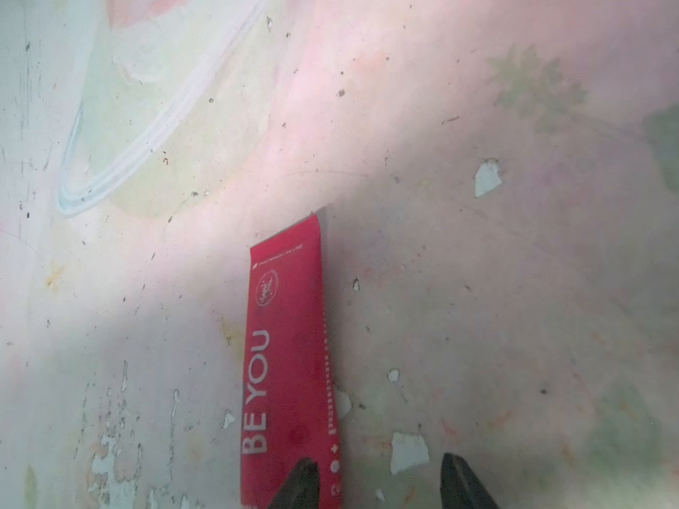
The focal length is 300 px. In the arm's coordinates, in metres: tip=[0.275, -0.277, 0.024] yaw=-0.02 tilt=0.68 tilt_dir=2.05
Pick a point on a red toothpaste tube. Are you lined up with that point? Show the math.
Red toothpaste tube: at (285, 336)
Spot straight below the gripper: (394, 442)
Offset right in the picture ≈ -0.043 m
Offset up in the picture ≈ 0.034 m
Picture right, in the arm's axes = (cos(yaw), sin(yaw)) = (cos(-0.02), sin(-0.02)) = (1.000, -0.020)
Picture up, in the arm's axes = (-sin(yaw), cos(yaw)) = (0.020, 1.000)
Move = offset right × picture right + offset up × picture up = -0.043 × (1.000, -0.020) + 0.034 × (0.020, 1.000) = (-0.042, 0.035) m
New position = tip + move = (0.275, -0.277) + (-0.042, 0.035) = (0.233, -0.242) m
Distance to move = √((-0.042)² + 0.035²) = 0.055 m
Lined up (within 0.02 m)? 0.055 ≥ 0.02, so no
